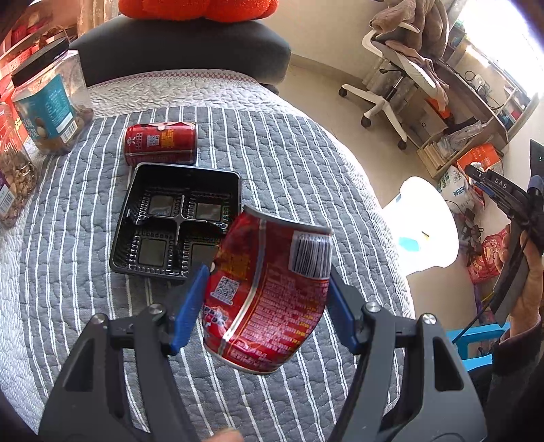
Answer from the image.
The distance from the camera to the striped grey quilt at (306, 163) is 0.291 m.
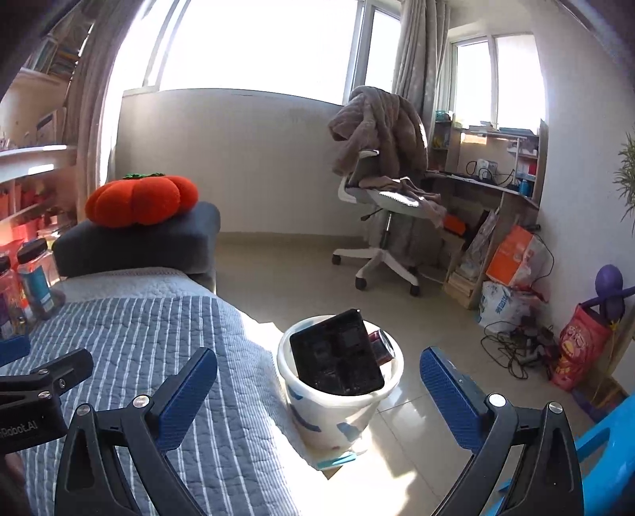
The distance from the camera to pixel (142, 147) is 1.063 m.
